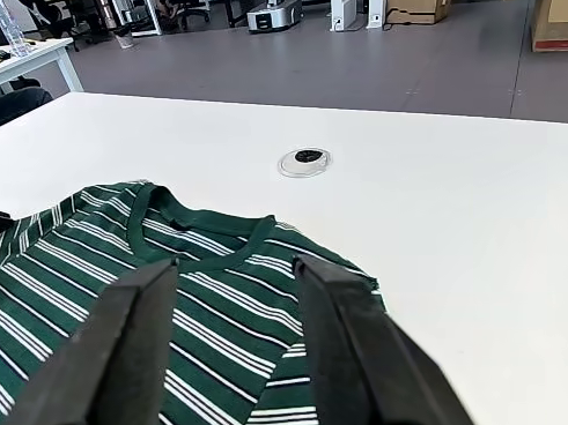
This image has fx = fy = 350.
Give me the direct distance from pixel (211, 357) to the collar at (211, 225). Use m. 0.129 metres
Measure how much further back the collar at (211, 225) is relative to pixel (242, 281). Use m. 0.052 metres
Depth ordering question: pixel (147, 405) in front of pixel (502, 149) relative to the camera? Yes
In three-dimensional space, how far apart are pixel (147, 405) and pixel (211, 288) in m? 0.197 metres
Say which is nearer to the lens: pixel (211, 357) or pixel (484, 166). Pixel (211, 357)
